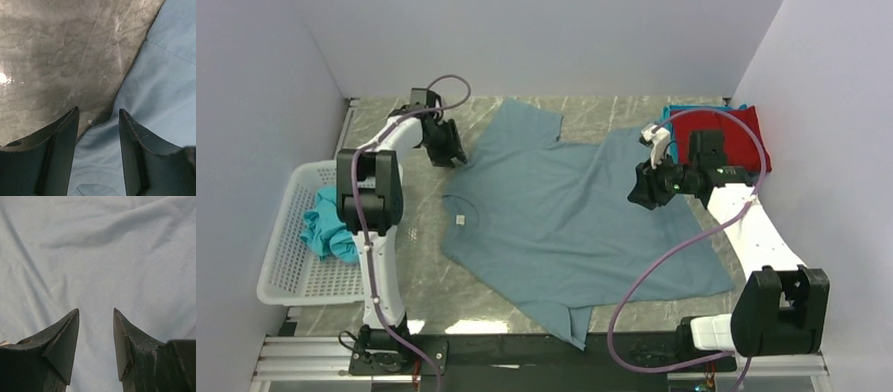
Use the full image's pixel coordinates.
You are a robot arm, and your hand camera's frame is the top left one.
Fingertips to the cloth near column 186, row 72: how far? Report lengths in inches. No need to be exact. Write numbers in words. Four inches
